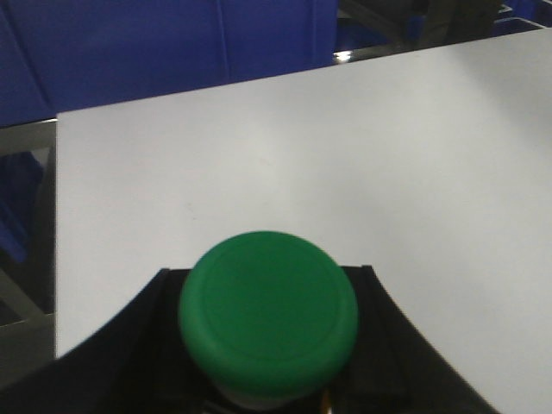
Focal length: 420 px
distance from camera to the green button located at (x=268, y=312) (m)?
About 0.084 m.

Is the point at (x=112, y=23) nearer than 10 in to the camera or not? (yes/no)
No.

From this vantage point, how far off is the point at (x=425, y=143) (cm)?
About 35.8 cm.

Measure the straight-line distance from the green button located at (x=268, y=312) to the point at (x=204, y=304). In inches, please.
About 0.5 in.

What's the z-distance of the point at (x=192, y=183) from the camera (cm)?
About 33.5 cm.

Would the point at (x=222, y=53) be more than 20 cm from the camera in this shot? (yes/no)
Yes.

